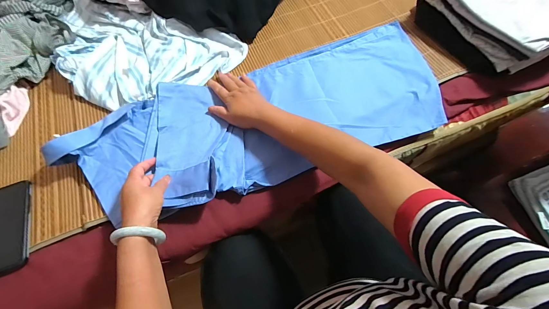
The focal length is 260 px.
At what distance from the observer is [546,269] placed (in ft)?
0.627

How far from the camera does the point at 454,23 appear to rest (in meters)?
0.579

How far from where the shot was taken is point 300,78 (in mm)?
579

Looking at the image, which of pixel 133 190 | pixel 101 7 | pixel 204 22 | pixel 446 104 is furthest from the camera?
pixel 101 7

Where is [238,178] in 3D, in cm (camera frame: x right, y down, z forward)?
(-6.8, 4.5, 47.9)

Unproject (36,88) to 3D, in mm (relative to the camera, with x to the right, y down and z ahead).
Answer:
(-547, -153, 591)

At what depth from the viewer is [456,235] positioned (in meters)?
0.242

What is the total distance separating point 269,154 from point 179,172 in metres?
0.173

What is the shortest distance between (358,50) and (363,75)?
7.3 cm

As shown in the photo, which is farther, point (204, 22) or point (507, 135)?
point (204, 22)

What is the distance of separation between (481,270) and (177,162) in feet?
1.520

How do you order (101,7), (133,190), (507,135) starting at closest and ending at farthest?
1. (133,190)
2. (507,135)
3. (101,7)

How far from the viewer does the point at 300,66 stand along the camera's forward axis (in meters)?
0.594

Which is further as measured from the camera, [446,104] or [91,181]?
[446,104]

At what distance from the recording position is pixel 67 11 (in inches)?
27.00

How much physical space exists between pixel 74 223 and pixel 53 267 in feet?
0.255

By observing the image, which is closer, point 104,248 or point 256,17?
point 104,248

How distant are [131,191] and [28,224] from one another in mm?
224

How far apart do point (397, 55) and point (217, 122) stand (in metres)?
0.446

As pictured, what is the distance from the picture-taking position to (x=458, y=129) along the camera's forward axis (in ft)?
1.786

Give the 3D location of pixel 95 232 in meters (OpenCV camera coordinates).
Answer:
(-0.319, 0.139, 0.459)

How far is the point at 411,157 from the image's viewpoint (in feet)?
1.790

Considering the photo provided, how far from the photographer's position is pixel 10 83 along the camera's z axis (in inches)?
21.42
